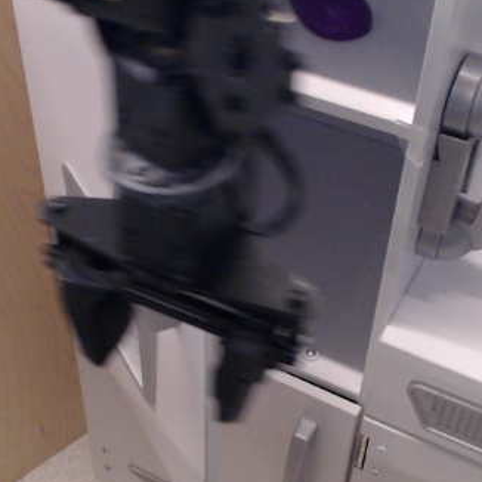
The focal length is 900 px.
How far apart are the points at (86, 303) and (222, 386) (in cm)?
5.7
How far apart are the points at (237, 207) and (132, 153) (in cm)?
5.1
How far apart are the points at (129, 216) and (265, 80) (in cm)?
6.4
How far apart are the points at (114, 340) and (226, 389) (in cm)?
5.8
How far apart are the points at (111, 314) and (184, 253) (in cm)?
7.0
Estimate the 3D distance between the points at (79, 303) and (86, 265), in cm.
1.7
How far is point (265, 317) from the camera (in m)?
0.29
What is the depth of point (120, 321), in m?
0.35
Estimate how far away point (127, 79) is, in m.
0.25
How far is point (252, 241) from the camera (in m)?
0.30
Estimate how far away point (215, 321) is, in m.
0.31
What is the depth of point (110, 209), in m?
0.32
